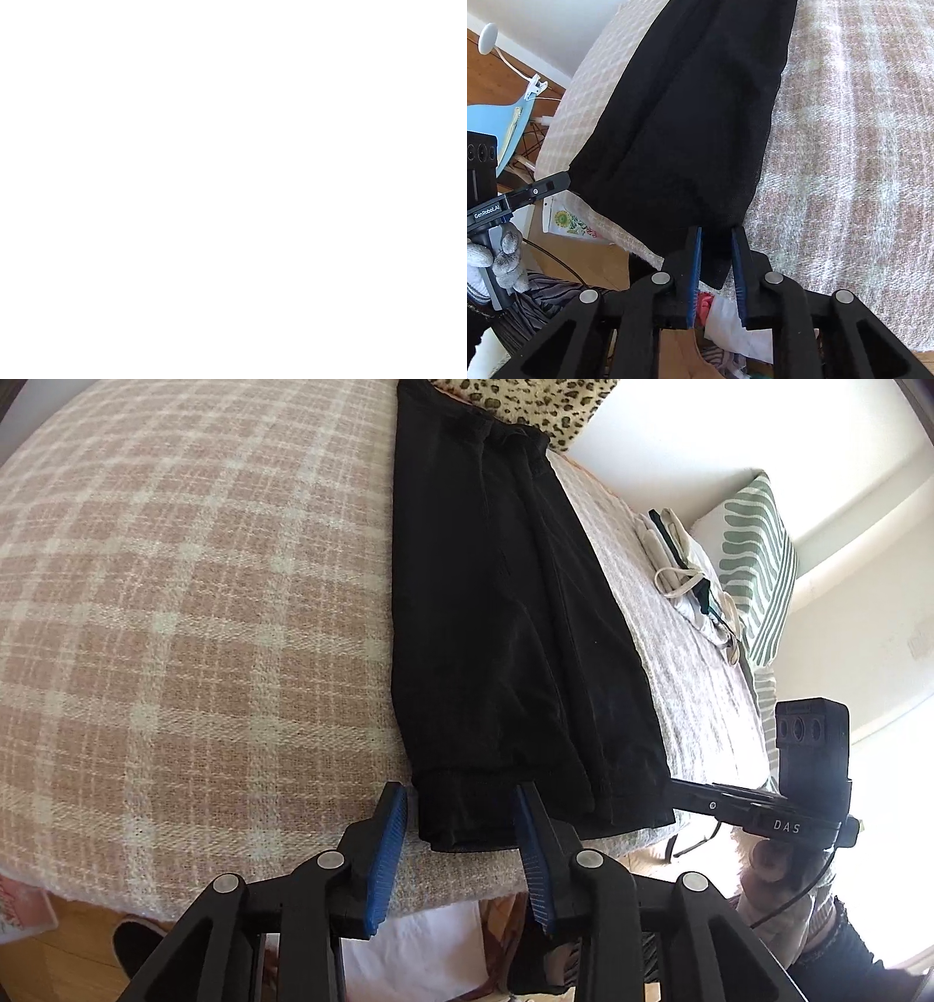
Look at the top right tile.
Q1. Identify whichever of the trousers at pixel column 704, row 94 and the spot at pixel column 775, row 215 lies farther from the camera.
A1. trousers at pixel column 704, row 94

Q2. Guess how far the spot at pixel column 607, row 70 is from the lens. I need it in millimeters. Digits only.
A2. 358

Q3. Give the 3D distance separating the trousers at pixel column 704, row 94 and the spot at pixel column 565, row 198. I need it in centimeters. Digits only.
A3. 23.9

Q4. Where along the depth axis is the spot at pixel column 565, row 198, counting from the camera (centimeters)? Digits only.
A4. 28.2

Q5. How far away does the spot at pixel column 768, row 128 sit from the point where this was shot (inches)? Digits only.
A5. 5.5

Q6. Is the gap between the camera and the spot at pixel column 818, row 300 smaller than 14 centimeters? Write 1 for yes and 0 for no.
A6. 1

